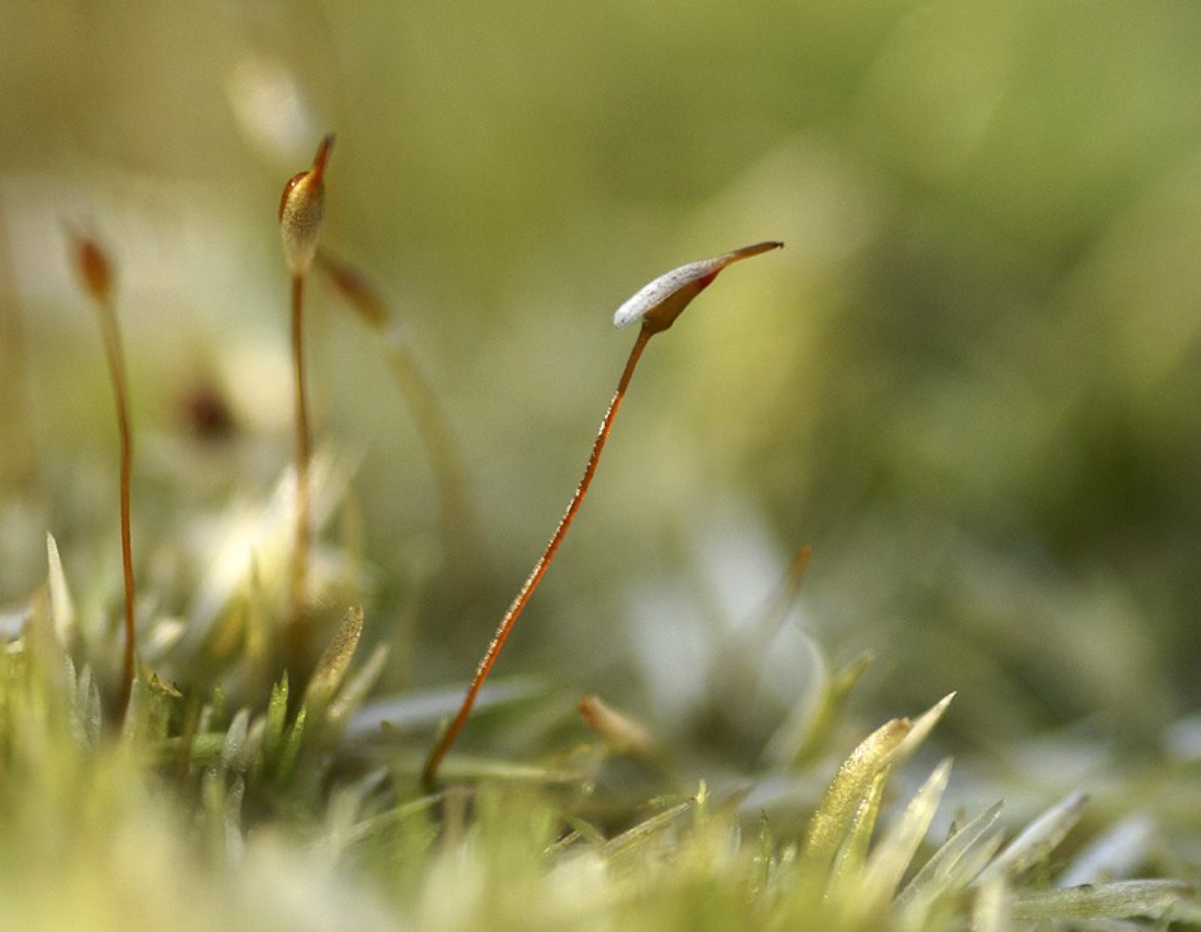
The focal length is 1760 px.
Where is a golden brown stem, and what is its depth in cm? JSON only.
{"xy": [535, 574], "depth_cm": 3.9}
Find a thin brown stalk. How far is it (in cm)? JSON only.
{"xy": [114, 356], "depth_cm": 4.5}
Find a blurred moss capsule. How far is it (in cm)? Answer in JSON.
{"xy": [304, 210], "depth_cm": 3.8}
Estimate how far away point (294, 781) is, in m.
0.04
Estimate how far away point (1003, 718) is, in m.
0.05
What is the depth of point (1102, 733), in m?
0.05
